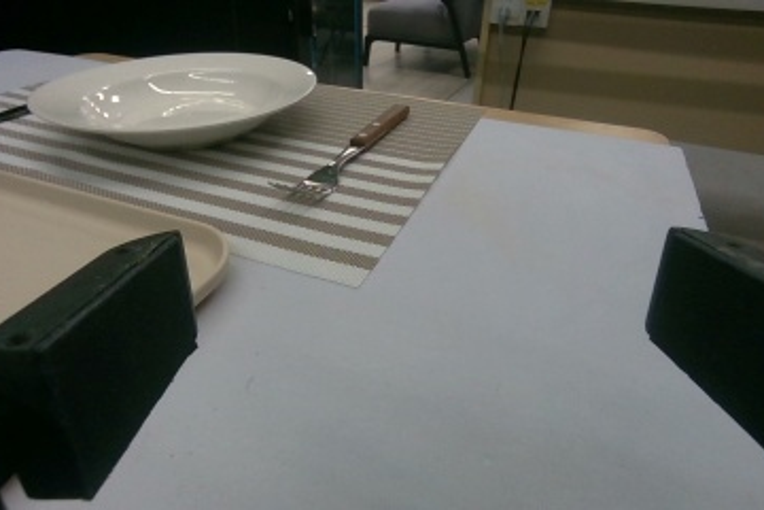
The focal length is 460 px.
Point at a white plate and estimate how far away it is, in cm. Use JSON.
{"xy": [177, 100], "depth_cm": 41.9}
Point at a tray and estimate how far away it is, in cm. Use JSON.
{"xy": [24, 228], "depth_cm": 25.1}
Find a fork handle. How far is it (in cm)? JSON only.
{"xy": [395, 113], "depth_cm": 40.1}
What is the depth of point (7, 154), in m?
0.337
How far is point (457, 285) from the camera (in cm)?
22.3
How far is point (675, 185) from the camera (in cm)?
31.7
